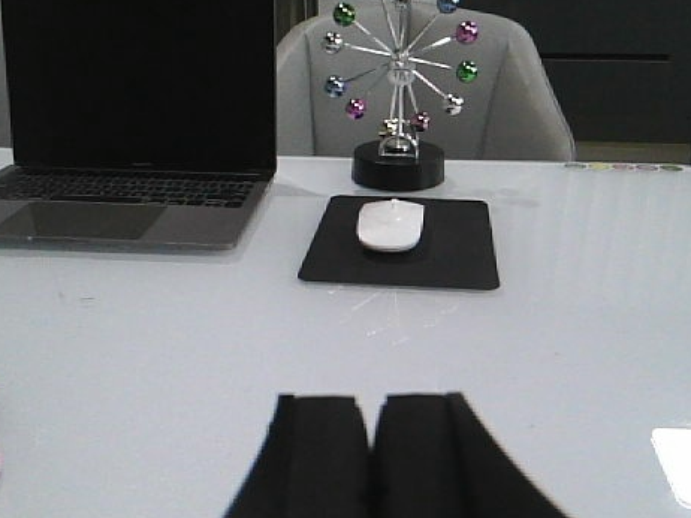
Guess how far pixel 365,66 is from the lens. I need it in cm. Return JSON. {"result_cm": 105.3}
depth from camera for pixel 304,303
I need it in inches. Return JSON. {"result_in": 22.1}
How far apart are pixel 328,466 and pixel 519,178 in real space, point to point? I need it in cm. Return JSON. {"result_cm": 76.5}
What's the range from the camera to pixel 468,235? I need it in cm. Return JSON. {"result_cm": 67.6}
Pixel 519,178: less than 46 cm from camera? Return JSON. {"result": false}
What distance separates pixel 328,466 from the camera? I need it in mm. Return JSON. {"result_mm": 97}
